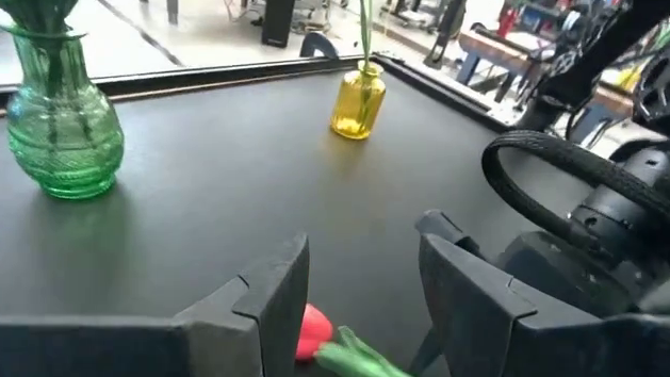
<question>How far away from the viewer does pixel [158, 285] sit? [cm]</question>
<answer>The depth is 25 centimetres.</answer>
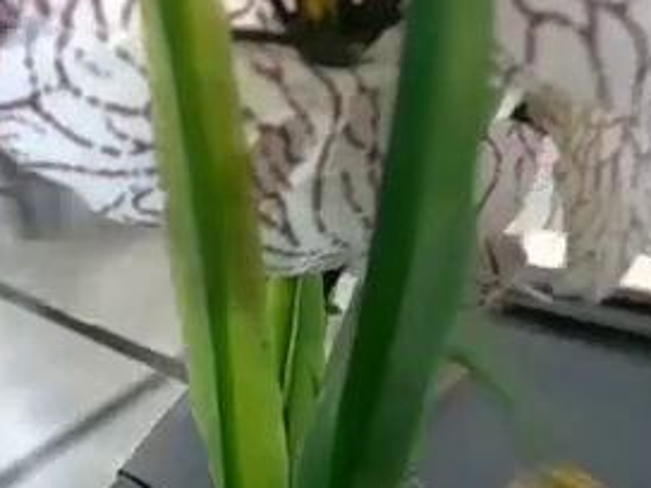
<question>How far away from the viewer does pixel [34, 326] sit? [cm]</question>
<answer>The depth is 298 centimetres.</answer>
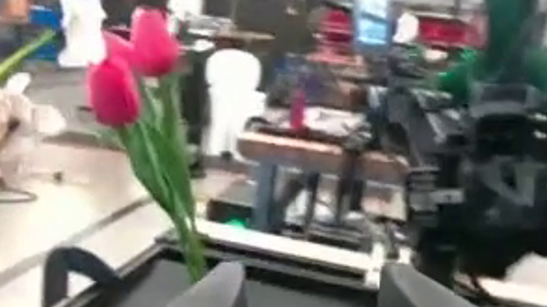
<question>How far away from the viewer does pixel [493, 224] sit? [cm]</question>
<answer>The depth is 54 centimetres.</answer>
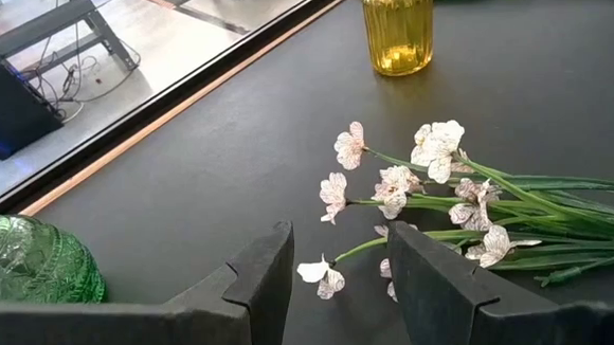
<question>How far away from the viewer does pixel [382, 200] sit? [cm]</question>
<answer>The depth is 22 centimetres.</answer>
